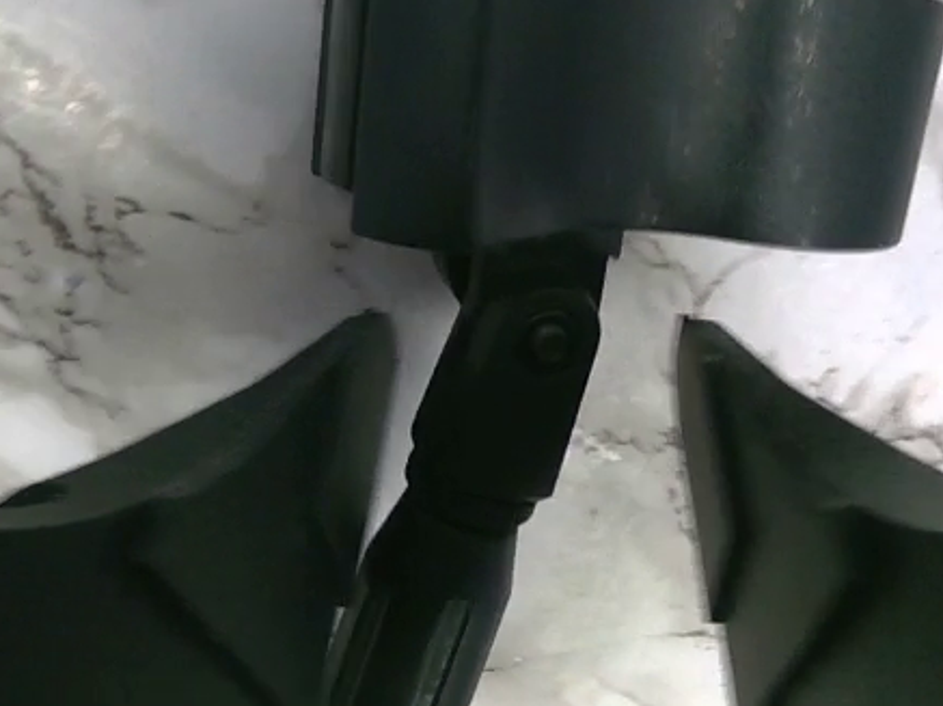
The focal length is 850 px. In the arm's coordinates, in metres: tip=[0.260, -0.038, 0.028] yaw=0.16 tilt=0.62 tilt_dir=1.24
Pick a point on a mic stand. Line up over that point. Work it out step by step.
Mic stand: at (488, 439)
Where the gripper would land: (532, 337)
Gap right in the picture ≈ -0.015 m
Gap up in the picture ≈ -0.003 m
Picture right, in the arm's axes = (cos(yaw), sin(yaw)) = (cos(0.16), sin(0.16)) = (0.987, 0.159)
Picture up, in the arm's axes = (-sin(yaw), cos(yaw)) = (-0.159, 0.987)
Move = gap right × picture right + gap up × picture up = -0.015 × (0.987, 0.159) + (-0.003) × (-0.159, 0.987) = (-0.014, -0.005) m
Target = tip + move = (0.260, -0.038) + (-0.014, -0.005) = (0.246, -0.043) m
Distance to move = √((-0.014)² + (-0.005)²) = 0.015 m
Lined up to begin with (within 0.02 m)? 0.015 < 0.02, so yes
